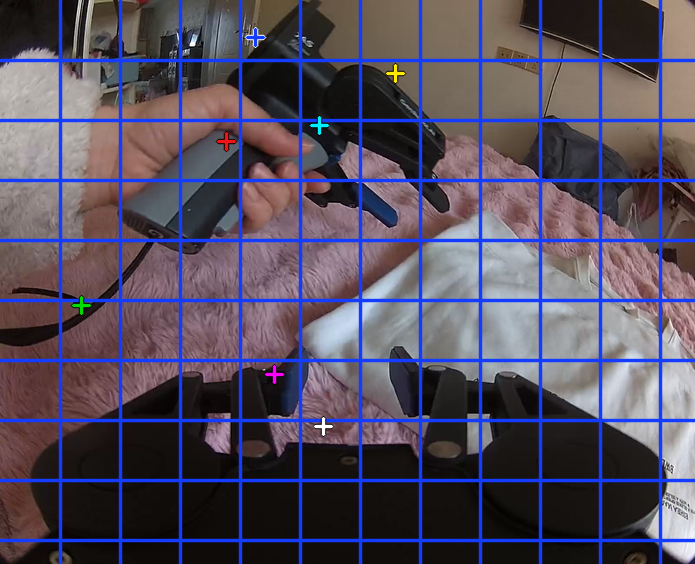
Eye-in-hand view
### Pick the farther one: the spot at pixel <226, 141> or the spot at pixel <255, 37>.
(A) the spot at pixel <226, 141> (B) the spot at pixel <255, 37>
B

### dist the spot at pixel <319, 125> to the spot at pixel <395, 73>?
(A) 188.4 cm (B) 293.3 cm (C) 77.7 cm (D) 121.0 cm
A

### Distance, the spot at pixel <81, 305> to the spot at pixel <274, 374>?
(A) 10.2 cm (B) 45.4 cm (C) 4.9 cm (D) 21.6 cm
D

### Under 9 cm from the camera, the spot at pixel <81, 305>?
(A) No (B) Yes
A

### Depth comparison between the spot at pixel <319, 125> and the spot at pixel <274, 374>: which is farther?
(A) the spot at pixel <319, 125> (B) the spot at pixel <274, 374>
A

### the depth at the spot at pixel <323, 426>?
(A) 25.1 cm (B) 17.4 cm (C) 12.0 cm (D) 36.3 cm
B

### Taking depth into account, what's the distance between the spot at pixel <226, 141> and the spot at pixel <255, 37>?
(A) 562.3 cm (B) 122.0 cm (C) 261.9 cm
C

